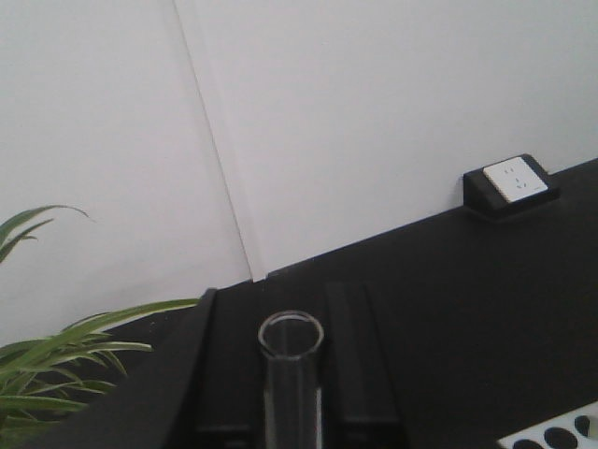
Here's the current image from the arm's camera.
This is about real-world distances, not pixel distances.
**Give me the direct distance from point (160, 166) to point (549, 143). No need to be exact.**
approximately 770 mm

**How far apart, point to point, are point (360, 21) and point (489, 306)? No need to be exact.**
approximately 473 mm

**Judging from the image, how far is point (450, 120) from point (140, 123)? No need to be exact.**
approximately 546 mm

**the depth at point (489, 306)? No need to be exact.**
approximately 651 mm

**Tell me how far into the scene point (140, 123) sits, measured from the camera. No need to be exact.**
approximately 680 mm

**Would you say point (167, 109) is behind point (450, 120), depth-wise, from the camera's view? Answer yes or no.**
no

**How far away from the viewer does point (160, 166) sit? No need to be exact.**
approximately 710 mm

